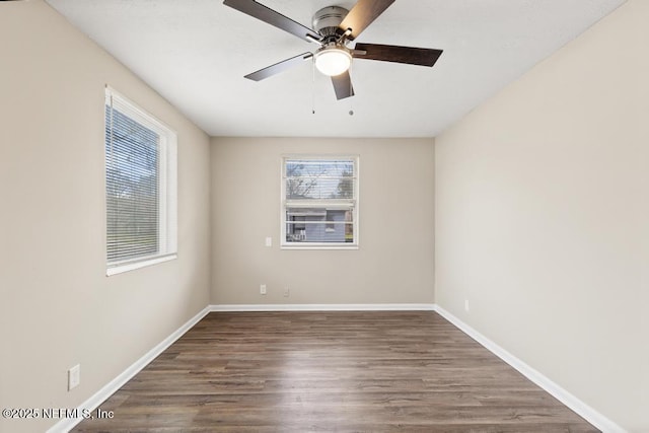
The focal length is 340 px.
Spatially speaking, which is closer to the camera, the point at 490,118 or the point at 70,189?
the point at 70,189

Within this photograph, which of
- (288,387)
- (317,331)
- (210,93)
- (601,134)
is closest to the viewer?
(601,134)

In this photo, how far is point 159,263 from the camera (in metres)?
3.19

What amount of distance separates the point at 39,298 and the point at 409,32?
262 centimetres

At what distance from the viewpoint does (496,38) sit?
221 cm

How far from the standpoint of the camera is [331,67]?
1913 millimetres

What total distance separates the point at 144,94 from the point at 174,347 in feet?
7.72

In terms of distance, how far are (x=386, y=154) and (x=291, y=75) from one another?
7.44 ft

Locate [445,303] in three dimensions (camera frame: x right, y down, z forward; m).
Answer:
(1.55, 1.12, 4.36)

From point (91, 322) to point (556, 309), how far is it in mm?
3148

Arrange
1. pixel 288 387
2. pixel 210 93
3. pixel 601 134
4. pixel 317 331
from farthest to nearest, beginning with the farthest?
1. pixel 317 331
2. pixel 210 93
3. pixel 288 387
4. pixel 601 134

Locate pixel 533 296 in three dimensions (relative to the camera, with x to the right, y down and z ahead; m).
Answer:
(1.61, 0.62, 2.62)

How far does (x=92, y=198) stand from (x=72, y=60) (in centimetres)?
85

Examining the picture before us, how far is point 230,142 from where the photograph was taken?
4648mm

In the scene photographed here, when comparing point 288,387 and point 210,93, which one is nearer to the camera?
point 288,387

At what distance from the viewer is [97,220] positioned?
2.30 metres

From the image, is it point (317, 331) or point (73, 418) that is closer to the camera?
point (73, 418)

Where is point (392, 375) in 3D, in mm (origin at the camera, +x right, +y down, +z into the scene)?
(540, 1256, 2686)

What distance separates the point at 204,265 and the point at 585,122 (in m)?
4.10

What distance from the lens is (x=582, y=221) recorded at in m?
2.17

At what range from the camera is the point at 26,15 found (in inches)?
68.9

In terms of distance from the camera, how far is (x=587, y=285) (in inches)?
83.8

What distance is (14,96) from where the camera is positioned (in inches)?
66.0
